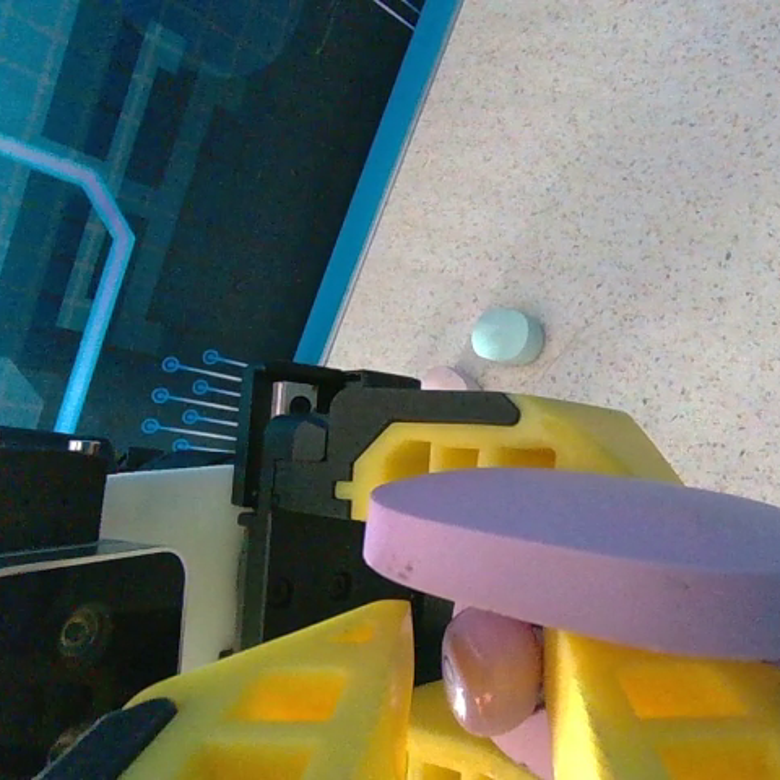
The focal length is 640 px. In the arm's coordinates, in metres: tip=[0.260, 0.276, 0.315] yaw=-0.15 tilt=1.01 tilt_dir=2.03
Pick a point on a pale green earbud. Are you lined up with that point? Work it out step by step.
Pale green earbud: pixel (507, 337)
Spot straight below the gripper: (478, 632)
Gap right in the picture ≈ -0.218 m (as if seen from straight overhead; perspective puts the point's pixel right of the landing spot)
Gap up in the picture ≈ 0.195 m
Picture right, in the arm's axes = (cos(yaw), sin(yaw)) = (cos(-0.15), sin(-0.15)) = (0.989, -0.149)
Picture up, in the arm's axes = (-sin(yaw), cos(yaw)) = (0.149, 0.989)
Move = gap right × picture right + gap up × picture up = -0.218 × (0.989, -0.149) + 0.195 × (0.149, 0.989) = (-0.187, 0.225) m
Goal = tip + move = (0.260, 0.276) + (-0.187, 0.225) = (0.073, 0.501) m
Distance to move = √((-0.187)² + 0.225²) = 0.293 m
Lined up (within 0.02 m)? 0.293 ≥ 0.02, so no
